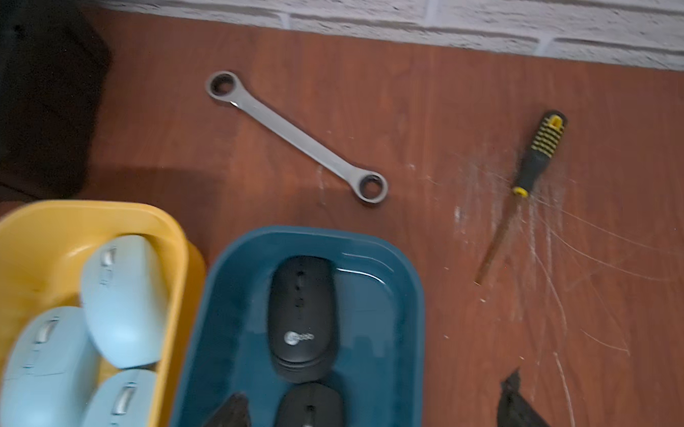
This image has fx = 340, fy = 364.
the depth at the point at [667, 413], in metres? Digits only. 0.265
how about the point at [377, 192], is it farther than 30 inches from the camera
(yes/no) no
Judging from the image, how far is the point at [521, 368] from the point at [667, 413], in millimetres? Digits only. 132
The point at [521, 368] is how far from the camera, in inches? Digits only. 11.2
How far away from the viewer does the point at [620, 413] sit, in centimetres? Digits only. 26.8
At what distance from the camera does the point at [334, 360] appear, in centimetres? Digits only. 28.2
